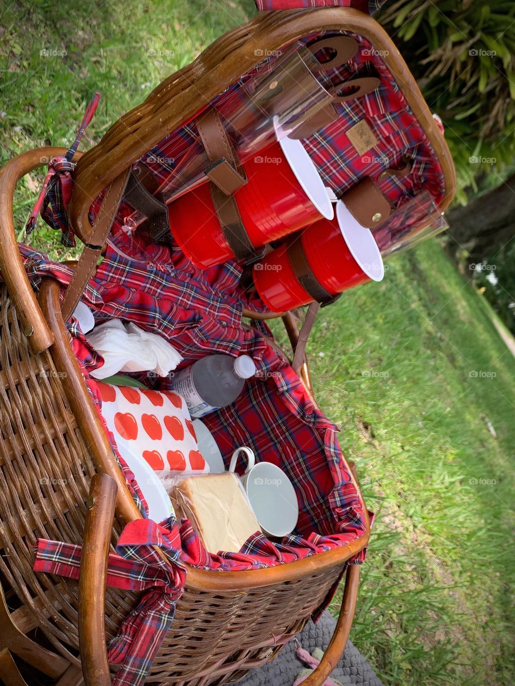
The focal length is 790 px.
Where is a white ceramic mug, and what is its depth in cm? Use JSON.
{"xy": [269, 494], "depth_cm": 81.2}
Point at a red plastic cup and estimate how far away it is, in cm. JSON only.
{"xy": [257, 203], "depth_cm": 64.5}
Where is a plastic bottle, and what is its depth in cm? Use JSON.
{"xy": [213, 382], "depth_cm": 83.2}
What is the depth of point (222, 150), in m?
0.596
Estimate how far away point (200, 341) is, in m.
0.801
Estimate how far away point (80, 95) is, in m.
1.103
